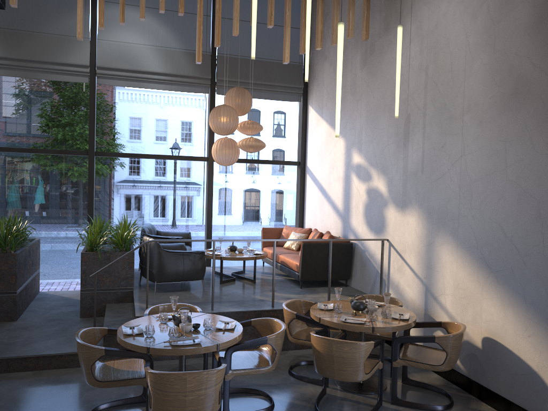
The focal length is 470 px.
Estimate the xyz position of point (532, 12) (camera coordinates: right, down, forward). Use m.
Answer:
(2.28, -1.71, 4.19)

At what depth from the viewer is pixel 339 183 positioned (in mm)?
7847

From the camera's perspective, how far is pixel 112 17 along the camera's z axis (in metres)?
8.17

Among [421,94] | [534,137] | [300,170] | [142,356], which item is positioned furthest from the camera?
[300,170]

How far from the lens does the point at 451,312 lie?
5.13 meters

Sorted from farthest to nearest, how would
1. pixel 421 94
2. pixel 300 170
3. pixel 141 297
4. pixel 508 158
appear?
pixel 300 170, pixel 141 297, pixel 421 94, pixel 508 158

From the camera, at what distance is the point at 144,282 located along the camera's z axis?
23.8 feet

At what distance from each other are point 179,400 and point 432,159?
3.84 meters

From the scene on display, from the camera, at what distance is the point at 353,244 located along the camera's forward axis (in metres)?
7.34

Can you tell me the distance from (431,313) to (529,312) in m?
1.41

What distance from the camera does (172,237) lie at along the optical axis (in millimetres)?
7629

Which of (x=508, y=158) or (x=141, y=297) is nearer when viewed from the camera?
(x=508, y=158)

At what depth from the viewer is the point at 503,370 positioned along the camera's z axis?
443 centimetres

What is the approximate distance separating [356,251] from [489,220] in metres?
2.79

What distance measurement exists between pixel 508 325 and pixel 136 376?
3.35 meters

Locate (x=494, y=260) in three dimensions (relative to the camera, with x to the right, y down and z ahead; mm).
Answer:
(2116, 527, 4560)

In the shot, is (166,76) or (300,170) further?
(300,170)

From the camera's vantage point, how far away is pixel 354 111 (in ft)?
24.3

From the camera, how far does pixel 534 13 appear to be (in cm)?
416

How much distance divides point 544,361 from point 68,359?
4.69 m

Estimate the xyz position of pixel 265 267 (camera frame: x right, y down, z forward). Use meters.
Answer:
(-0.17, 1.17, 8.90)

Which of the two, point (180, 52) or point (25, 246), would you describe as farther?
point (180, 52)

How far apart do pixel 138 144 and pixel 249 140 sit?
61.3 feet
